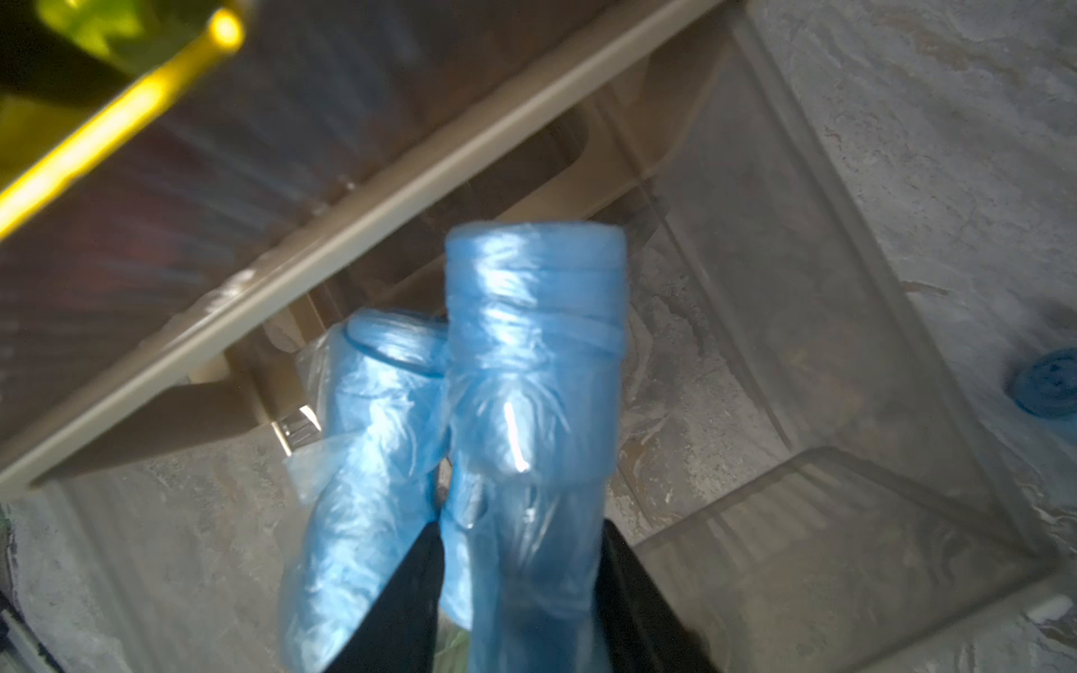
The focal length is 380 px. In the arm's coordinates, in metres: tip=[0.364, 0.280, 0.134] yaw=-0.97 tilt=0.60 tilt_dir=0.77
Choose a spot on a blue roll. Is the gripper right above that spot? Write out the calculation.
Blue roll: pixel (383, 414)
Where the gripper would land: (524, 544)
Error right in the picture ≈ -0.041 m
Error up in the picture ≈ 0.029 m
Picture right, in the arm's axes = (cos(yaw), sin(yaw)) = (cos(-0.97), sin(-0.97)) = (0.565, -0.825)
Picture up, in the arm's axes = (-sin(yaw), cos(yaw)) = (0.825, 0.565)
Move = error right * picture right + error up * picture up = -0.041 * (0.565, -0.825) + 0.029 * (0.825, 0.565) = (0.001, 0.050) m
Target = tip + move = (0.364, 0.280) + (0.001, 0.050) = (0.365, 0.330) m
Length of the move = sqrt(0.001^2 + 0.050^2) = 0.050 m
Lined up (within 0.02 m)? 0.050 >= 0.02, so no
